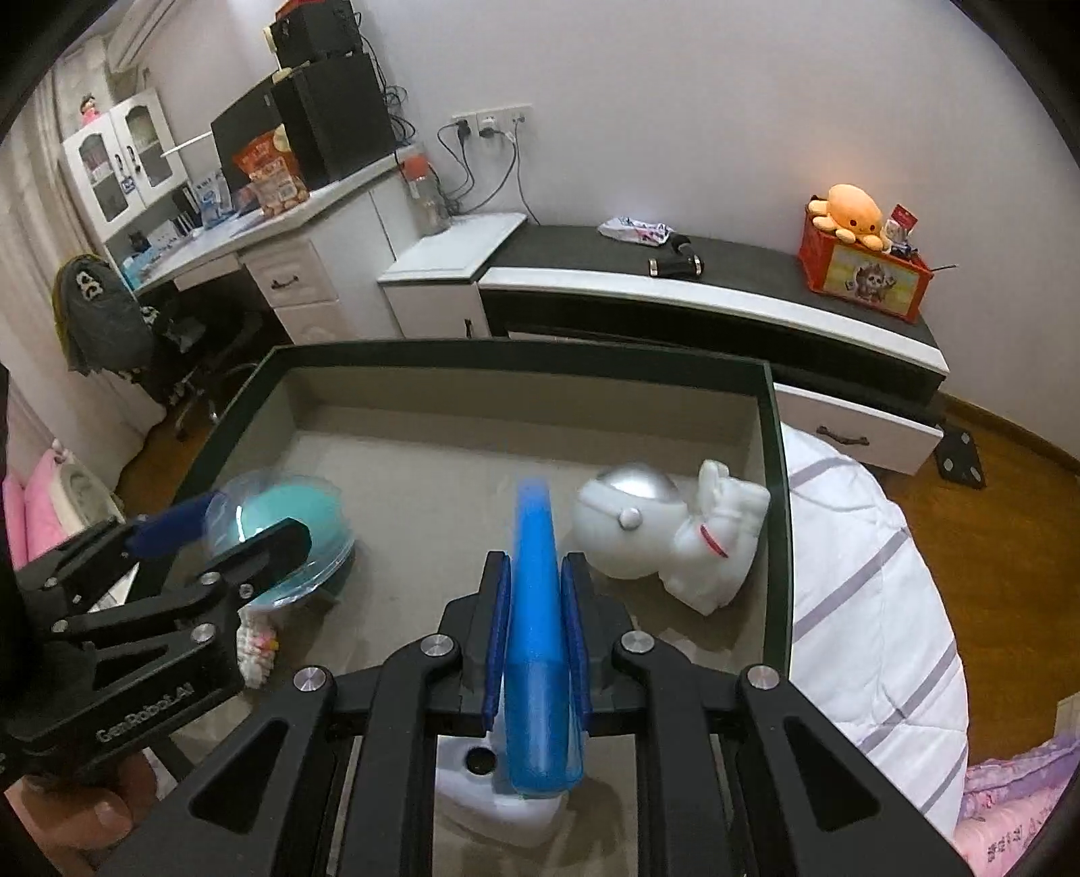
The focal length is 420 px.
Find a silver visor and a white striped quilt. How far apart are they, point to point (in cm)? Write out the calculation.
Silver visor: pixel (640, 488), depth: about 13.7 cm
White striped quilt: pixel (871, 608), depth: about 13.0 cm
Offset in the image plane: about 12.7 cm
Depth offset = 13.7 - 13.0 = 0.7 cm
Distance = sqrt(offset in the image plane^2 + depth offset^2) = sqrt(12.7^2 + 0.7^2) = 12.7 cm
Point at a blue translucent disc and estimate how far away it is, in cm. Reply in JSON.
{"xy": [536, 648], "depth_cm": 8.9}
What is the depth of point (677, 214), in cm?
94.3
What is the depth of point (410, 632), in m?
0.164
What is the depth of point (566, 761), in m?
0.071
